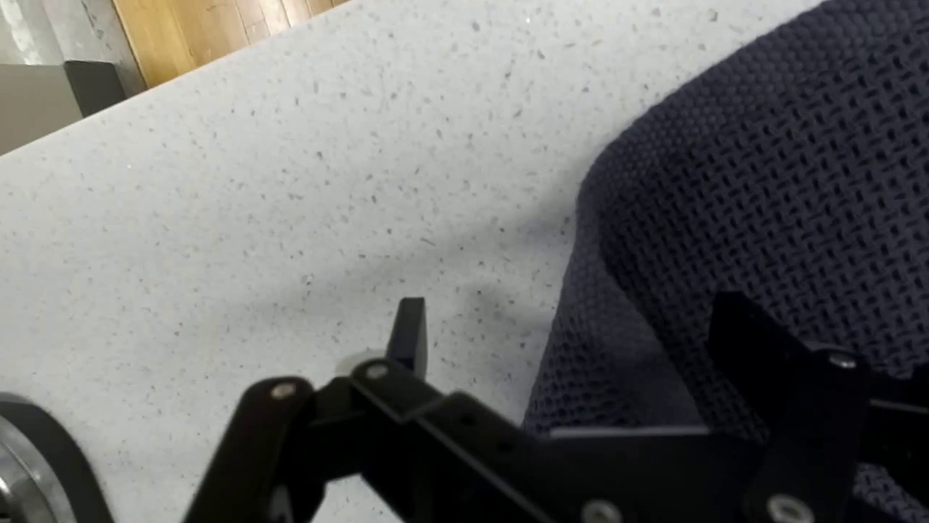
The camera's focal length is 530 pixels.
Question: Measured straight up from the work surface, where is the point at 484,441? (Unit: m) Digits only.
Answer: 0.109

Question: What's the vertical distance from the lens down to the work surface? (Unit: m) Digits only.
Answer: 0.178

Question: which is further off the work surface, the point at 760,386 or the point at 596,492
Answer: point at 596,492

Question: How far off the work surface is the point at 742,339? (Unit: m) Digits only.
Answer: 0.035

